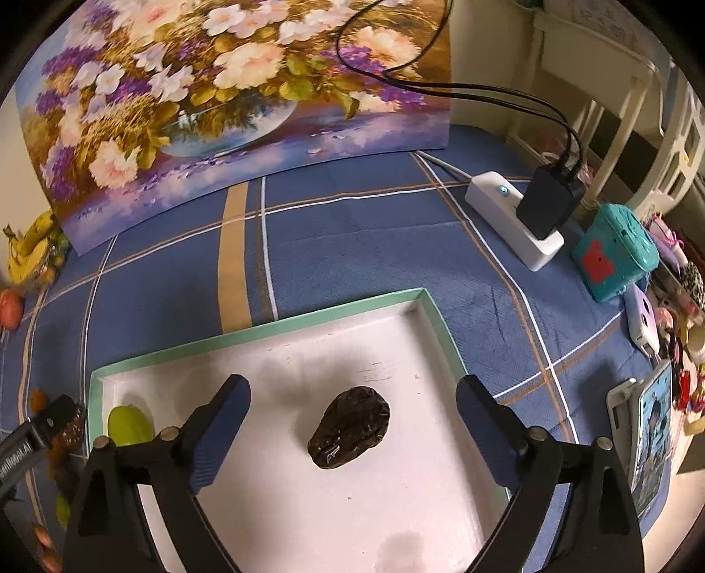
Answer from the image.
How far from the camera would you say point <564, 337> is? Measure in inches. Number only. 7.2
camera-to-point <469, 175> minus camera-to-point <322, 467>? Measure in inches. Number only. 6.0
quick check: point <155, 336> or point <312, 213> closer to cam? point <155, 336>
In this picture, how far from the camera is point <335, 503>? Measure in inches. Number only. 5.4
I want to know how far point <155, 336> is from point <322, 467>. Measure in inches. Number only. 7.0
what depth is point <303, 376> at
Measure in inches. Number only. 7.1
